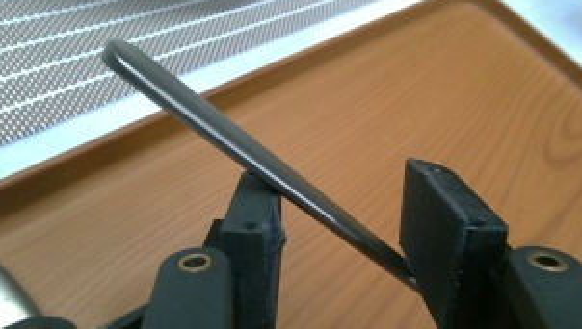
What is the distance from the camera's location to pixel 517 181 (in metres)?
0.211

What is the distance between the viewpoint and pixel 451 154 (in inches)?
8.09

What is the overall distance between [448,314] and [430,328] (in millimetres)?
74

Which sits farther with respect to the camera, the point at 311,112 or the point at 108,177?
the point at 311,112

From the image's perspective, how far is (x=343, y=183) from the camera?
171 millimetres

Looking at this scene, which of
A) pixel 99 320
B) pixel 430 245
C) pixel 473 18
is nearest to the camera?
pixel 430 245

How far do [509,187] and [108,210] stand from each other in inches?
7.18

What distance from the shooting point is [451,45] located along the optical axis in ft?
0.887

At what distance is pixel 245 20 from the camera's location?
0.219 meters

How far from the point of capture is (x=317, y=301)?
137mm

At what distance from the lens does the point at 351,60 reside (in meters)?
0.223

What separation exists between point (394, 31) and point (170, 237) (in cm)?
18.6

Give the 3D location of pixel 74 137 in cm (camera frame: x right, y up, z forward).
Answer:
(-7.5, 0.9, 14.7)

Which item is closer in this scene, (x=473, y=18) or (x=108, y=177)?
(x=108, y=177)

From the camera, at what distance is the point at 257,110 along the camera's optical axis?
178mm

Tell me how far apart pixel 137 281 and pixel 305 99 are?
0.357 ft

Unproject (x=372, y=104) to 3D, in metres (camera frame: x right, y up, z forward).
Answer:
(0.040, 0.029, 0.207)

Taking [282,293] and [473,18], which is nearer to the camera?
[282,293]

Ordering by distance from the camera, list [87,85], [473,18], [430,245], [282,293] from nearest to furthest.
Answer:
[430,245] < [282,293] < [87,85] < [473,18]

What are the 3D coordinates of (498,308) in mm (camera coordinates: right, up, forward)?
(38, -27, 74)

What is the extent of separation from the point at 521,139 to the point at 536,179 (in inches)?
1.12

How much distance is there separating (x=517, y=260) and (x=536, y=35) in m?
0.294

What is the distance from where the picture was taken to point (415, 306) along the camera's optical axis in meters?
0.148
